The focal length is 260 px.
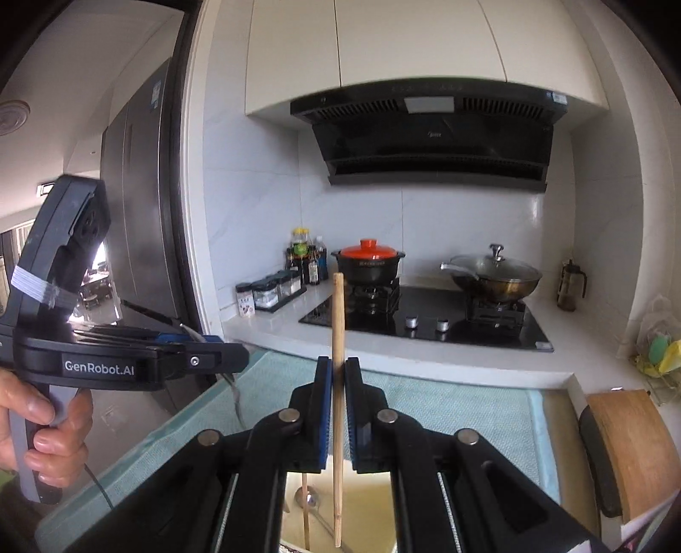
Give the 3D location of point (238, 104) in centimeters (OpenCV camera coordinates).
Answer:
(-35.8, -69.3, 72.0)

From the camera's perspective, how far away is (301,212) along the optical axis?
1229 mm

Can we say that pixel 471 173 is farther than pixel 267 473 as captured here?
Yes

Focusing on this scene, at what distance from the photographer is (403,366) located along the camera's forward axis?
0.592 m

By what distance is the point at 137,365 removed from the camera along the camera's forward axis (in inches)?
3.15

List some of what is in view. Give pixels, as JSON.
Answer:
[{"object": "box", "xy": [366, 511]}, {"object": "wooden chopstick", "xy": [337, 340]}]

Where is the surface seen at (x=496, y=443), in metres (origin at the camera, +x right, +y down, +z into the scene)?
(0.303, 0.283, 0.369)

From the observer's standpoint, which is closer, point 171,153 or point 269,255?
point 171,153

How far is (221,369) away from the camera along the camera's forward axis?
14.3 centimetres

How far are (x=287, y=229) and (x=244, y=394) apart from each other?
778 millimetres

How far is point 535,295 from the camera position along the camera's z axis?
890 mm

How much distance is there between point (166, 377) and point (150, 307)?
1.148 m

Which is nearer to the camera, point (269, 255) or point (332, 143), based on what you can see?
point (332, 143)

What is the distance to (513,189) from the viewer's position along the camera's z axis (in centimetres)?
81.7

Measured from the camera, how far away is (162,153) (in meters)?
0.631

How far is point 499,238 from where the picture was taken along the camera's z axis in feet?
2.982

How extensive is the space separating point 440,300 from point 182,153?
99.8cm

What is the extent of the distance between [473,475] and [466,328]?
0.731 meters
